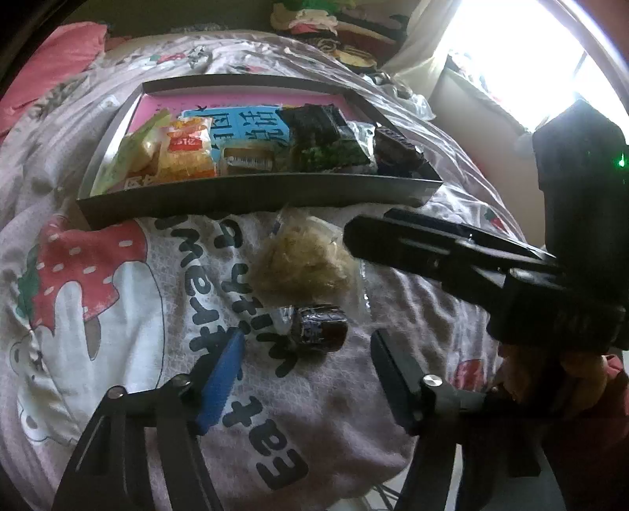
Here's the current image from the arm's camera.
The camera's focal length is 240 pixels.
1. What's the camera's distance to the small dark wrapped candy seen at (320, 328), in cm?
12
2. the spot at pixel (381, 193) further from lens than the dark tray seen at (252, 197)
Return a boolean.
True
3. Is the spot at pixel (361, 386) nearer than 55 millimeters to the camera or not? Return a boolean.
False
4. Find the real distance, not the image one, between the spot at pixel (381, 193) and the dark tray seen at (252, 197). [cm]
11
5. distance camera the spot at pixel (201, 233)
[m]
0.13
